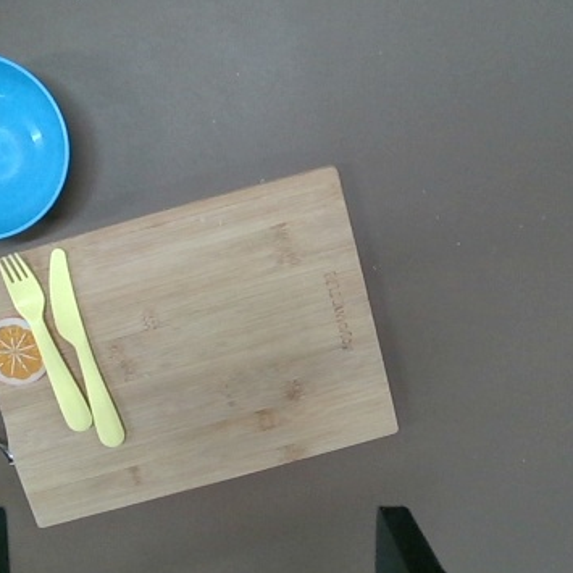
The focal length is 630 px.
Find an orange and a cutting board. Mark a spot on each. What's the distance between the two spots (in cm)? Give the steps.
Orange: pixel (10, 349), depth ≈ 51.4 cm
Cutting board: pixel (225, 309), depth ≈ 51.8 cm
Difference in the image plane ≈ 18.0 cm
Depth difference = 51.8 - 51.4 = 0.4 cm
Total distance = √(difference in the image plane² + depth difference²) = √(18.0² + 0.4²) = 18.0 cm
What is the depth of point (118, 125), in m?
0.503
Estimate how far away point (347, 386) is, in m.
0.533
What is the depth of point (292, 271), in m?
0.514
